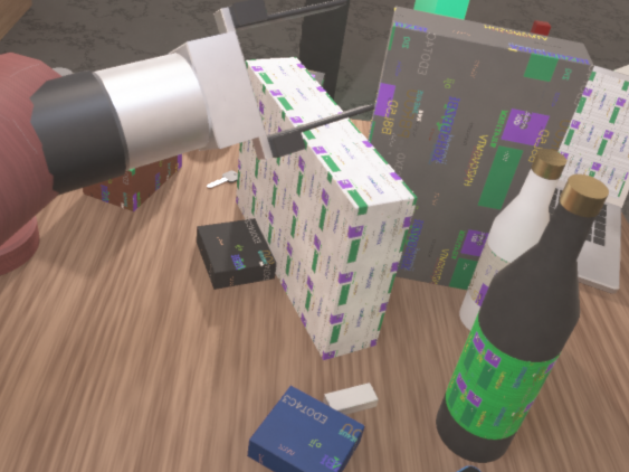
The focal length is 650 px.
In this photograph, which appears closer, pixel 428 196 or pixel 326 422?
pixel 326 422

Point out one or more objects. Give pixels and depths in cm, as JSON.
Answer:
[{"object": "bottle", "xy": [520, 331], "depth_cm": 51.0}, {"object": "box", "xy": [467, 128], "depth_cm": 66.7}]

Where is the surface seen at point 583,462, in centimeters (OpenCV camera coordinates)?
(26.6, 22.4, 63.6)

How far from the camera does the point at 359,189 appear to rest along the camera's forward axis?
0.585 metres

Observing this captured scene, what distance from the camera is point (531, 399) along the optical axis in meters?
0.568

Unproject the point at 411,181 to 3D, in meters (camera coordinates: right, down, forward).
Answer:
(0.108, -0.060, 0.718)

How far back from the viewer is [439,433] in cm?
63.9

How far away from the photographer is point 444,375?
69.9 centimetres

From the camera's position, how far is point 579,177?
1.532 ft

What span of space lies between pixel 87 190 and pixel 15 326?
0.734ft

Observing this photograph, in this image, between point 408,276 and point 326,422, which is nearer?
point 326,422

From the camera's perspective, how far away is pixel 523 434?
0.653m

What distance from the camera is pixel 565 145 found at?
989 mm

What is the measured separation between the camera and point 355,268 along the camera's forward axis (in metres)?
0.617

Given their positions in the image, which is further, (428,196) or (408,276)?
(408,276)

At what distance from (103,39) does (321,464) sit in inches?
98.98

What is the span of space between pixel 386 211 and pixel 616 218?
53.5 cm

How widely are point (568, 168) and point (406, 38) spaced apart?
0.492 metres
